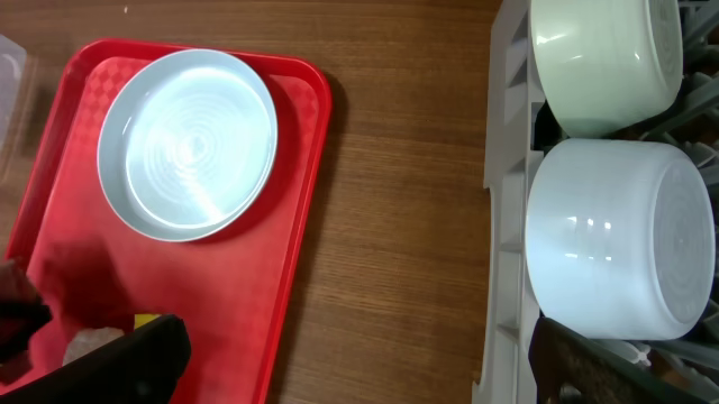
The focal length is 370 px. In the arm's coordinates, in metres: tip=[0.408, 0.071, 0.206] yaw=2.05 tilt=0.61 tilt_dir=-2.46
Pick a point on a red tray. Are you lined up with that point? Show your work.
Red tray: pixel (108, 274)
Spot straight below the gripper: (393, 286)
Gap right in the image ≈ -0.277 m
Gap up in the image ≈ 0.007 m
Image right, in the arm's axes = (cos(yaw), sin(yaw)) = (cos(2.05), sin(2.05)) = (-0.461, 0.887)
Image up, in the arm's axes = (-sin(yaw), cos(yaw)) = (-0.887, -0.461)
Move = gap right × image right + gap up × image up = -0.277 × (-0.461, 0.887) + 0.007 × (-0.887, -0.461) = (0.121, -0.249) m
Target = tip + move = (0.408, 0.071) + (0.121, -0.249) = (0.529, -0.178) m
Distance to move = √(0.121² + (-0.249)²) = 0.277 m
Lined up (within 0.02 m)? 0.277 ≥ 0.02, so no
